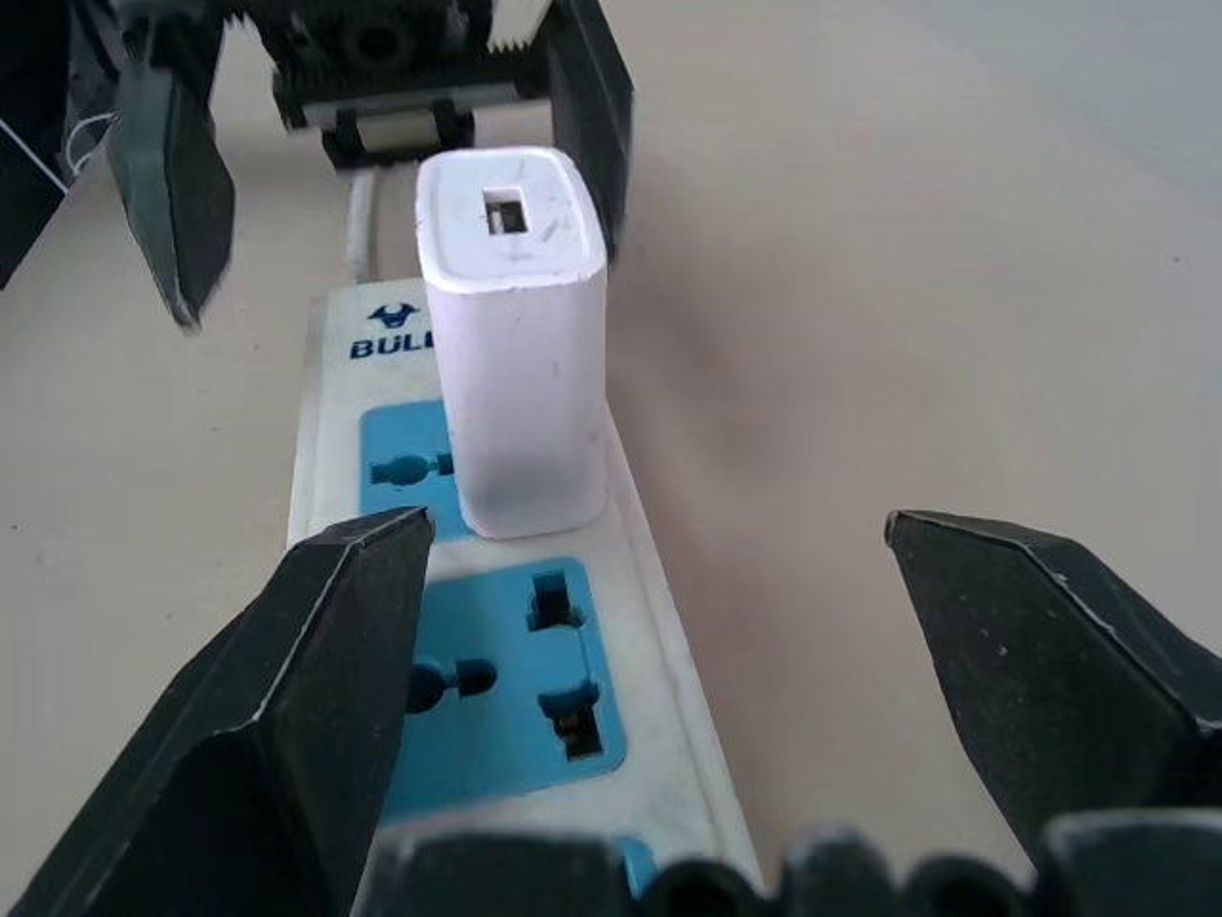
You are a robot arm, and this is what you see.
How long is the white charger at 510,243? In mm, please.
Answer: 57 mm
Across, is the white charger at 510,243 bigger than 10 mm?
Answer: yes
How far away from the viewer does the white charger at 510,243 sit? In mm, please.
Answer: 98 mm
